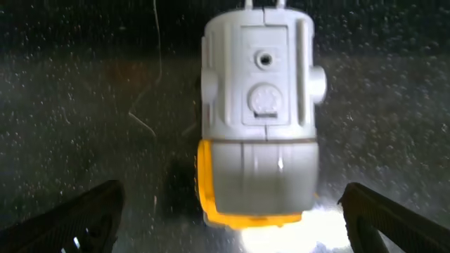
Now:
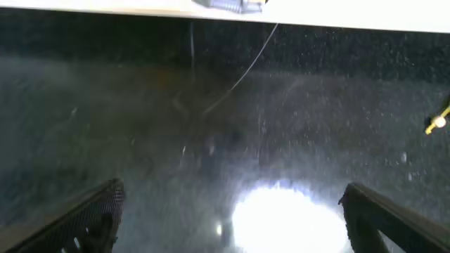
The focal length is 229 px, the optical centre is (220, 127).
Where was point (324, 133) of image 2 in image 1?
[409, 150]
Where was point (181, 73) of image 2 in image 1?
[134, 61]
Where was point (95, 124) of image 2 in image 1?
out of view
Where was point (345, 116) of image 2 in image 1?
[444, 114]
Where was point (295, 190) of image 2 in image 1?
out of view
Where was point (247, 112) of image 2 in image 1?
hidden
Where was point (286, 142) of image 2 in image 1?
[340, 172]
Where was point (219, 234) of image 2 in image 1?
out of view
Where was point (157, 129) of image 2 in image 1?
[100, 169]
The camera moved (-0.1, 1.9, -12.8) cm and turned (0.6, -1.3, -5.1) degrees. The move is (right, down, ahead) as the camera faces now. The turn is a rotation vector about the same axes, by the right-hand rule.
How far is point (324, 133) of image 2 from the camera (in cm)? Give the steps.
In image 1: (409, 150)
Lens distortion: small
Corrected for the turn = (409, 150) rotated by (-0.6, 1.3, 5.1) degrees = (415, 170)
Disparity in x = 415 - 324 = 91 px
Pixels from centre = 415 - 220 = 195 px
Depth = (focal length * move right - pixels from centre * move ahead) / disparity = (229 * (-0.1) - 195 * (-12.8)) / 91 = (-22.9 - (-2496)) / 91 = 2473.1 / 91 = 27.2 cm
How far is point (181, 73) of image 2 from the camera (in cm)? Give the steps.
In image 1: (134, 61)
Lens distortion: small
Corrected for the turn = (134, 61) rotated by (-0.6, 1.3, 5.1) degrees = (146, 57)
Disparity in x = 146 - 181 = -35 px
Pixels from centre = 146 - 220 = -74 px
Depth = (focal length * move right - pixels from centre * move ahead) / disparity = (229 * (-0.1) - (-74) * (-12.8)) / (-35) = (-22.9 - 947.2) / (-35) = -970.1 / (-35) = 27.7 cm
